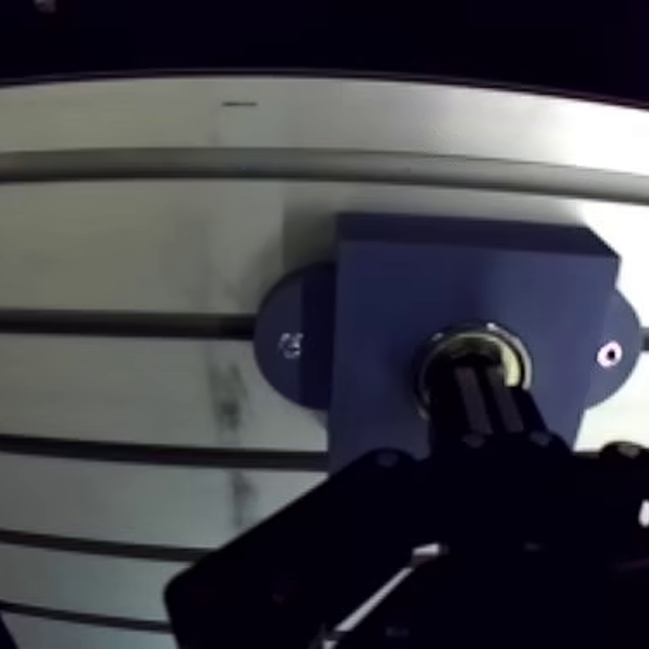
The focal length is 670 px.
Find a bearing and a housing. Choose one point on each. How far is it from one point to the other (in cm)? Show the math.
Bearing: pixel (503, 344), depth: about 17.2 cm
Housing: pixel (399, 283), depth: about 16.6 cm
Offset in the image plane: about 3.2 cm
Depth offset = 17.2 - 16.6 = 0.6 cm
Straight-line distance = sqrt(offset in the image plane^2 + depth offset^2) = sqrt(3.2^2 + 0.6^2) = 3.3 cm
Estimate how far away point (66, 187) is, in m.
0.17
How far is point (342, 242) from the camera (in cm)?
16.1
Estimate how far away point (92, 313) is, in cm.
19.9
